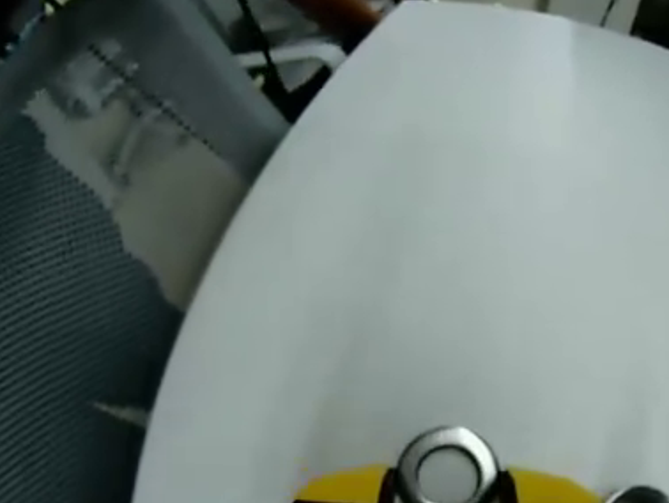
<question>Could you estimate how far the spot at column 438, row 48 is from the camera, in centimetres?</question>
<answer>26.0 cm.</answer>
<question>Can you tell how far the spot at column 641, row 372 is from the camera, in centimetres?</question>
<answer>10.1 cm.</answer>
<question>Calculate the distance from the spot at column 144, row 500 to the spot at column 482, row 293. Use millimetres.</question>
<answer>177 mm.</answer>
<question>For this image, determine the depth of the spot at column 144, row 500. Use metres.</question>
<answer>0.127 m.</answer>
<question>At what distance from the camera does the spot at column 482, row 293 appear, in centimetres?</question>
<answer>13.9 cm.</answer>
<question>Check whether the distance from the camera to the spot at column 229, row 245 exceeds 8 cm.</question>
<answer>Yes.</answer>
